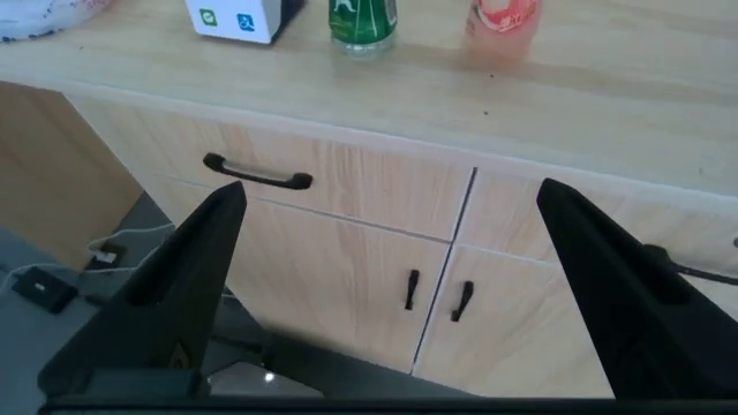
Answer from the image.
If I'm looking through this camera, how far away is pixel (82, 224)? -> 137.4 cm
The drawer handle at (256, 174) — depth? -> 48.3 cm
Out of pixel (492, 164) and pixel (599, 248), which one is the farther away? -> pixel (492, 164)
